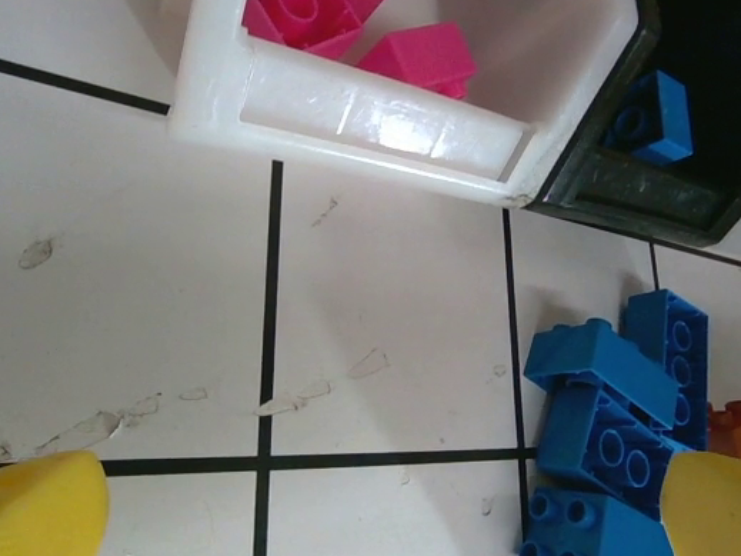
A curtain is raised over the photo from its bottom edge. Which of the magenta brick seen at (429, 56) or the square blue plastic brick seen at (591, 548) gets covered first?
the square blue plastic brick

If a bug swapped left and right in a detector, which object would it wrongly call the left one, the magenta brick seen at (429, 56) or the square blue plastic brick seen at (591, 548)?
the square blue plastic brick

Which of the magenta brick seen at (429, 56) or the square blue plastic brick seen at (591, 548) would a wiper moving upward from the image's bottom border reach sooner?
the square blue plastic brick

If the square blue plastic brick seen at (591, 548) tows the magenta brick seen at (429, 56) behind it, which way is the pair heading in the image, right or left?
right

